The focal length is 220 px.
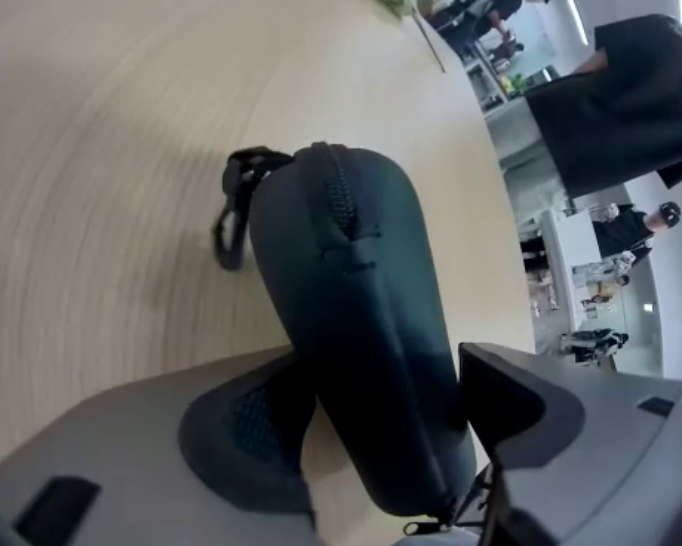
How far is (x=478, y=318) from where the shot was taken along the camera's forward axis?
0.216 metres

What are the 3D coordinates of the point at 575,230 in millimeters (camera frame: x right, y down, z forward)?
(1409, -204, 892)

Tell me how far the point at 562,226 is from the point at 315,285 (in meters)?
1.633

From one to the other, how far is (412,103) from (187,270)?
0.955ft

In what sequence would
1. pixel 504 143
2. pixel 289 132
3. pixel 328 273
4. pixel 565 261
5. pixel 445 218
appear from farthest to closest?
pixel 565 261 > pixel 504 143 > pixel 445 218 > pixel 289 132 > pixel 328 273

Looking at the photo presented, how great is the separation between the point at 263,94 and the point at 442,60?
0.537 m

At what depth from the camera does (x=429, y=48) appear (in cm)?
32.0

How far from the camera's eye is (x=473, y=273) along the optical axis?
22.6cm

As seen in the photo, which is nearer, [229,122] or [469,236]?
[229,122]

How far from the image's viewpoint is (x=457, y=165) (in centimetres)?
25.5

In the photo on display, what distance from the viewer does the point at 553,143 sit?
16.17 inches

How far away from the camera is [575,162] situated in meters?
0.393

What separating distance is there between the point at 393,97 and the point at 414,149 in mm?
71

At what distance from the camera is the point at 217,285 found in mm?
96

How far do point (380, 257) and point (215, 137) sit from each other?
109 mm

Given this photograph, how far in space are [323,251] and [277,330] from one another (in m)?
0.058

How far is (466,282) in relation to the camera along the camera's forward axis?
8.42 inches

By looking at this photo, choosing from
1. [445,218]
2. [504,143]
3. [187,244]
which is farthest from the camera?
[504,143]

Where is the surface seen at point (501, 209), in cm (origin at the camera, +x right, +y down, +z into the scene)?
(29.1, -10.9, 33.0)

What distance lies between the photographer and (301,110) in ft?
0.435

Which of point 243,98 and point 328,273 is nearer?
point 328,273

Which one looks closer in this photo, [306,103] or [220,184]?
[220,184]

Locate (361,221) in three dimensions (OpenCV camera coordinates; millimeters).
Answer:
(6, -15, 64)
